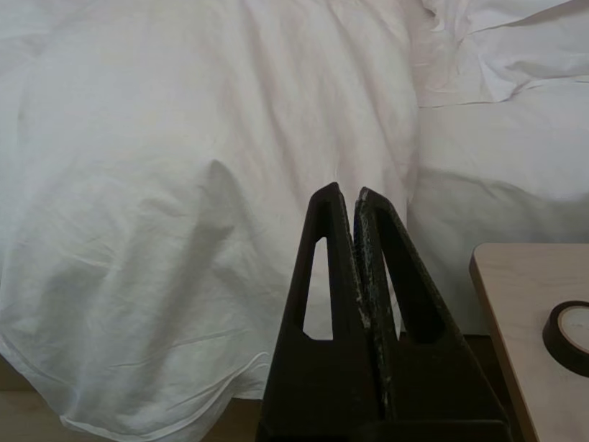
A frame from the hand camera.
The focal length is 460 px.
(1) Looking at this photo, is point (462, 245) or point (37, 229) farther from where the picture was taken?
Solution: Point (462, 245) sits farther back.
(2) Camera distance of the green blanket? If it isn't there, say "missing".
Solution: missing
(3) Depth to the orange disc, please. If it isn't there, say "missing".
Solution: missing
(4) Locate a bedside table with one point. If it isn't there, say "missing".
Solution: (577, 421)
